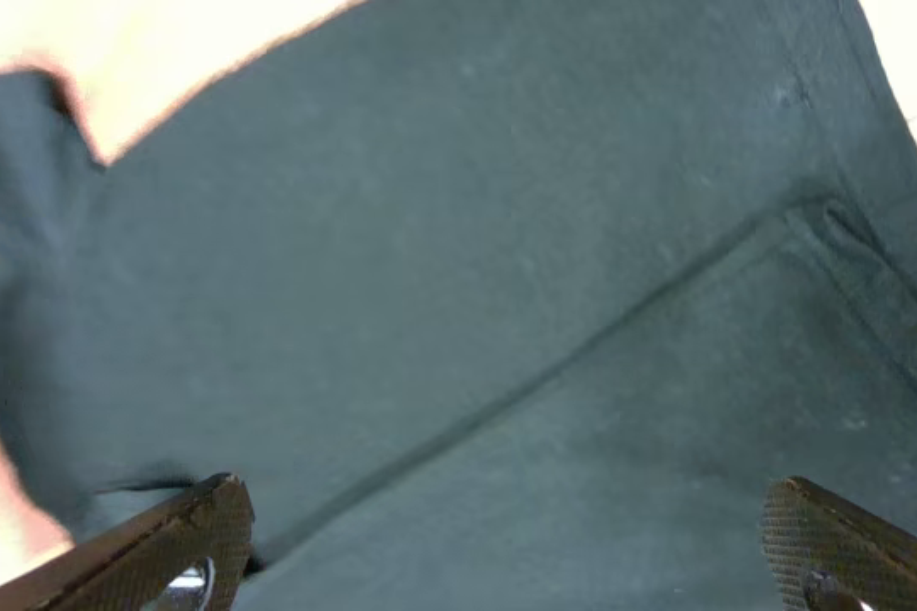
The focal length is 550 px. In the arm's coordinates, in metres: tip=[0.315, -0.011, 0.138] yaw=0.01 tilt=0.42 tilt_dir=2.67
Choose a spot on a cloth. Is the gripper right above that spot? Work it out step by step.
Cloth: pixel (508, 280)
Going straight down, the gripper lands at: (640, 309)
Gap right in the image: about -0.059 m
Gap up in the image: about 0.007 m
Image right, in the arm's axes = (cos(yaw), sin(yaw)) = (cos(0.01), sin(0.01)) = (1.000, 0.010)
Image up, in the arm's axes = (-sin(yaw), cos(yaw)) = (-0.010, 1.000)
Move = gap right * image right + gap up * image up = -0.059 * (1.000, 0.010) + 0.007 * (-0.010, 1.000) = (-0.059, 0.006) m
Target = tip + move = (0.315, -0.011) + (-0.059, 0.006) = (0.256, -0.005) m
Length of the move = sqrt((-0.059)^2 + 0.006^2) = 0.059 m
Lined up (within 0.02 m)? 0.059 >= 0.02, so no
